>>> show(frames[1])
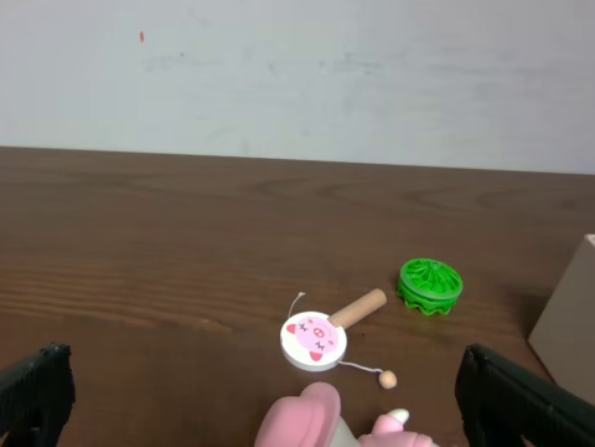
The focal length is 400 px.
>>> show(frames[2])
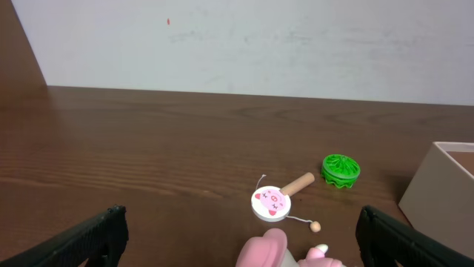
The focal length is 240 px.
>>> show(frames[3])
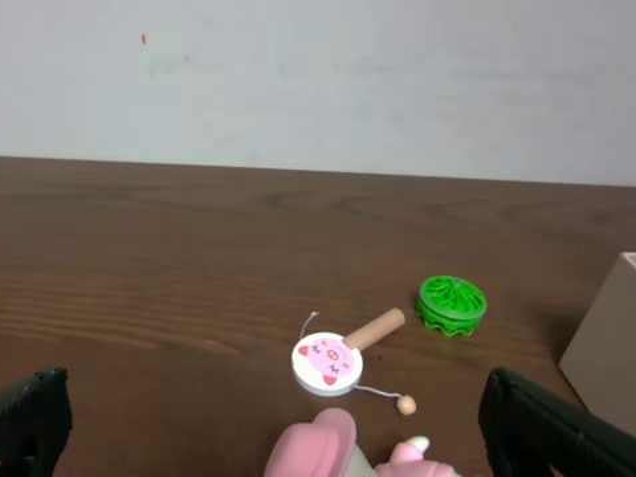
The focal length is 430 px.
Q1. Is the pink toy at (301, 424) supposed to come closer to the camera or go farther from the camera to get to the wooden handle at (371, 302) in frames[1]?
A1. farther

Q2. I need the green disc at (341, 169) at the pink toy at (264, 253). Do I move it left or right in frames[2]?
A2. left

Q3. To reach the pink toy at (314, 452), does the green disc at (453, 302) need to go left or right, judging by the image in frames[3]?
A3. left

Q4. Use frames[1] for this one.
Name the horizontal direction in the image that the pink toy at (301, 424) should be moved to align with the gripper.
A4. left

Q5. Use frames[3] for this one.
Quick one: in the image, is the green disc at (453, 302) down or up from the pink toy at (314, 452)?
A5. up

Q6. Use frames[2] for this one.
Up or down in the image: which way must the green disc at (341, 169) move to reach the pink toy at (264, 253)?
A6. down

